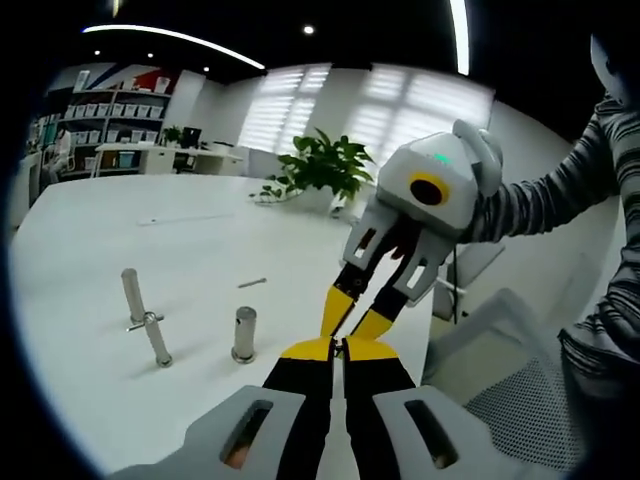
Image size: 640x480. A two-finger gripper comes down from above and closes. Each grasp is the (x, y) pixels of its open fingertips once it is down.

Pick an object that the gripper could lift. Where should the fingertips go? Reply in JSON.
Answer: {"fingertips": [[224, 331], [264, 337]]}

